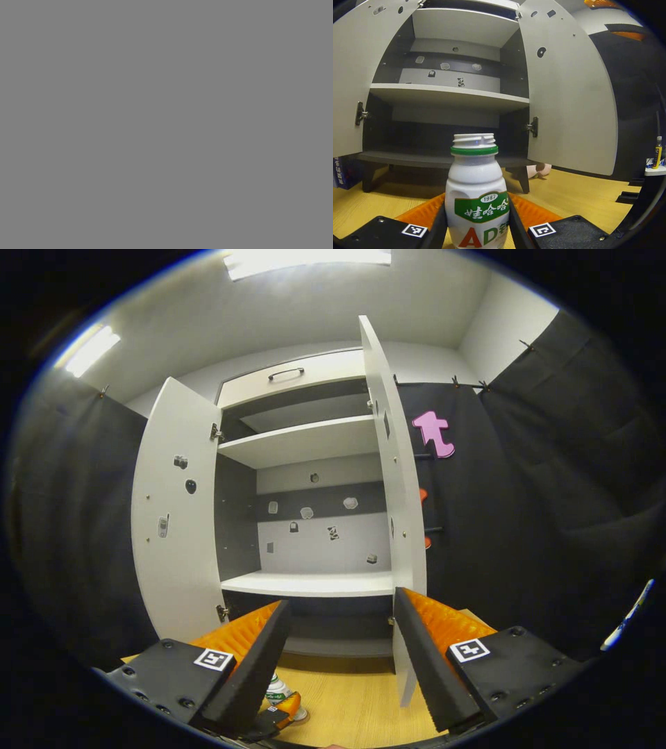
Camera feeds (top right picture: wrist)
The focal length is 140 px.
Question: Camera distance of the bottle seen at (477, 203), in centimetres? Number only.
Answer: 8.2

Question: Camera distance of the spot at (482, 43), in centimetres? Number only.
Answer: 64.9

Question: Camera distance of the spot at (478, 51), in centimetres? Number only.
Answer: 64.9

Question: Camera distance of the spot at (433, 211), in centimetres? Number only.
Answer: 8.6

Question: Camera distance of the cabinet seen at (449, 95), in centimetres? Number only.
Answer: 33.8

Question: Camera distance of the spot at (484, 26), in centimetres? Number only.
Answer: 50.6

